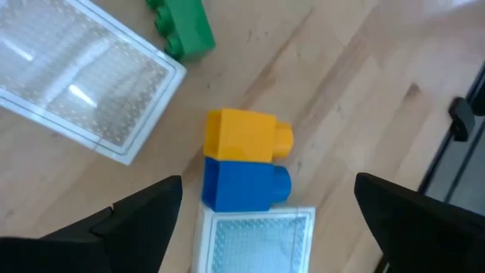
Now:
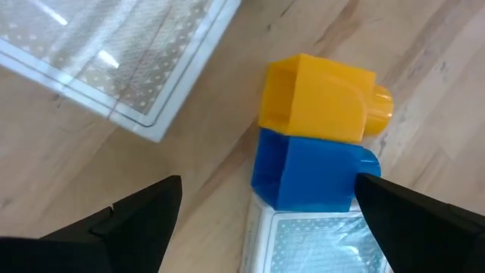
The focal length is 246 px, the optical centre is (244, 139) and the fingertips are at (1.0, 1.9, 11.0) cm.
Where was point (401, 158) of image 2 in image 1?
[315, 173]
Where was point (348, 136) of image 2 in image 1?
[262, 159]
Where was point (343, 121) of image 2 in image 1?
[258, 149]
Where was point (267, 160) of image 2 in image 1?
[208, 176]
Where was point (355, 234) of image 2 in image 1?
[276, 229]
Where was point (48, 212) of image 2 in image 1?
[42, 220]
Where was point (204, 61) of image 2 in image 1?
[161, 111]
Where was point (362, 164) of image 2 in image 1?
[275, 178]
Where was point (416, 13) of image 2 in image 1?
[314, 73]
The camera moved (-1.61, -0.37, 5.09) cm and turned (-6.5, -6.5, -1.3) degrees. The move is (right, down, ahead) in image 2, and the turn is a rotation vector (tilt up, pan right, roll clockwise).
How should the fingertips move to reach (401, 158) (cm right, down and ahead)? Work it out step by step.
Match in image 1: (315, 173)
Lens distortion: small
With the camera's turn undone = (315, 173) rotated by (6.5, 6.5, 1.3) degrees = (345, 148)
Disparity in x = 345 - 401 = -56 px
Pixels from centre = 345 - 244 = 101 px
Depth = (focal length * move right - pixels from centre * move ahead) / disparity = (246 * (-1.61) - 101 * 5.09) / (-56) = (-396.06 - 514.09) / (-56) = -910.15 / (-56) = 16.3 cm
Right of the camera = (x - centre x) * depth / focal length = (401 - 244) * 16.3 / 246 = 10.4 cm
Down from the camera = (y - centre y) * depth / focal length = (158 - 139) * 16.3 / 246 = 1.3 cm
From the fingertips = (right, down, depth) - fingertips = (10.4, 1.3, 16.3) - (1.0, 1.9, 11.0) = (9.4, -0.6, 5.3) cm
Between the fingers? no
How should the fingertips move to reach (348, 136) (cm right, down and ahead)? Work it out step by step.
Match in image 1: (262, 159)
Lens distortion: small
With the camera's turn undone = (262, 159) rotated by (6.5, 6.5, 1.3) degrees = (290, 132)
Disparity in x = 290 - 348 = -58 px
Pixels from centre = 290 - 244 = 46 px
Depth = (focal length * move right - pixels from centre * move ahead) / disparity = (246 * (-1.61) - 46 * 5.09) / (-58) = (-396.06 - 234.14) / (-58) = -630.2 / (-58) = 10.9 cm
Right of the camera = (x - centre x) * depth / focal length = (348 - 244) * 10.9 / 246 = 4.6 cm
Down from the camera = (y - centre y) * depth / focal length = (136 - 139) * 10.9 / 246 = -0.1 cm
From the fingertips = (right, down, depth) - fingertips = (4.6, -0.1, 10.9) - (1.0, 1.9, 11.0) = (3.6, -2.0, -0.1) cm
Between the fingers? no
